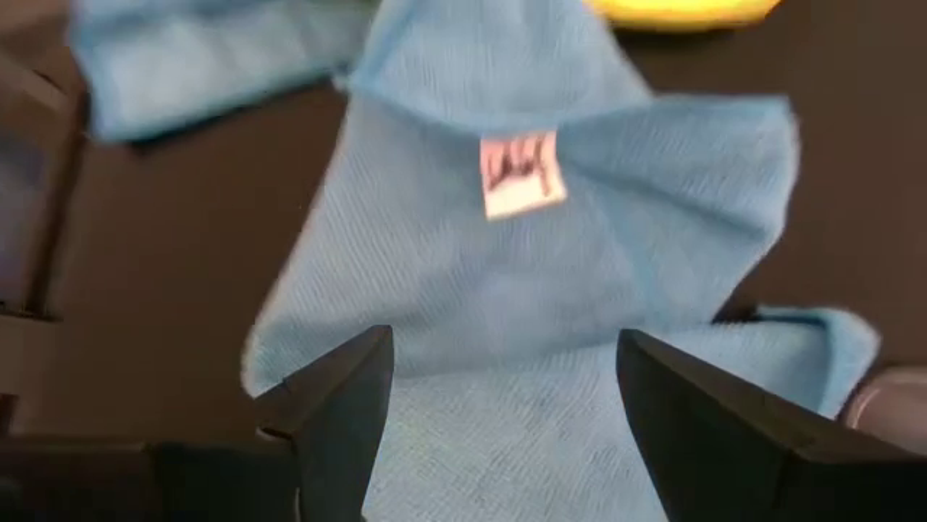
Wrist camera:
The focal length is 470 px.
Relative to the TCP, is the teal towel @ (564, 276) off to the right? (Y/N) Answer: Y
Would a 10 centimeters advance of the TCP along its approach vector fall short of the teal towel @ (564, 276)? (Y/N) Answer: N
